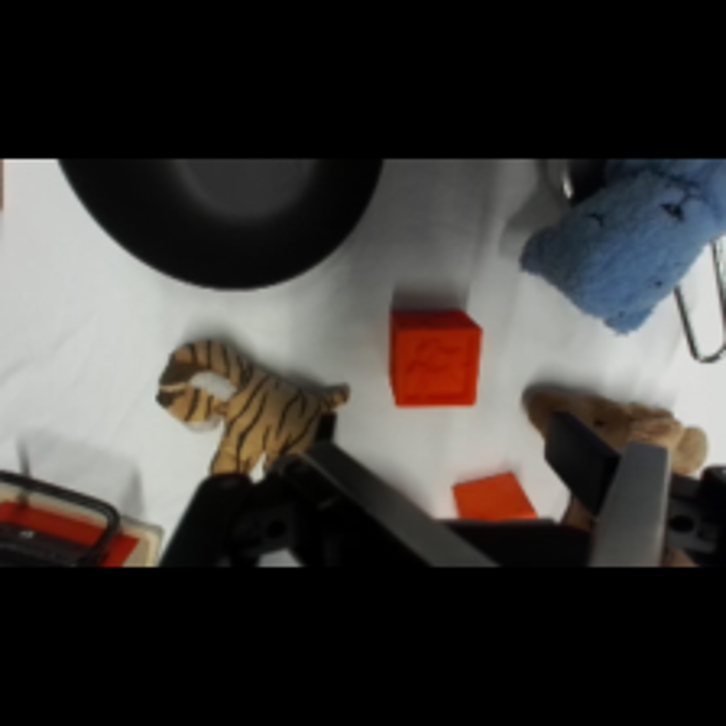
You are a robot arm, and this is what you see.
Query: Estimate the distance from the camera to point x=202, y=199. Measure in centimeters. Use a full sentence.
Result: The distance between the camera and point x=202, y=199 comes out to 26.7cm.
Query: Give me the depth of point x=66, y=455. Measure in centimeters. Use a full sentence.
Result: Point x=66, y=455 appears at a camera distance of 34.0cm.
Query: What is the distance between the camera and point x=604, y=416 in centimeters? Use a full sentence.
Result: The depth of point x=604, y=416 is 29.7cm.
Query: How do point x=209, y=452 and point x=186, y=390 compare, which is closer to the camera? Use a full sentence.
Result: Of point x=209, y=452 and point x=186, y=390, the camera is closer to point x=186, y=390.
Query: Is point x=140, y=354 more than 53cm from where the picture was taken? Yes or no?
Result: no
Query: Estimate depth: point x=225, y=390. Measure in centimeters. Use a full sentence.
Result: Point x=225, y=390 has a depth from the camera of 27.1cm.
